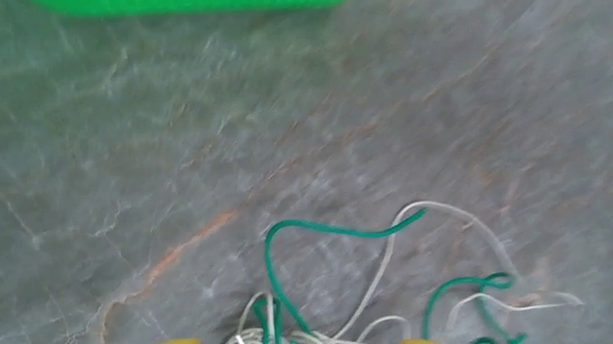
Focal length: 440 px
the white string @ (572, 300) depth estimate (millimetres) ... 322
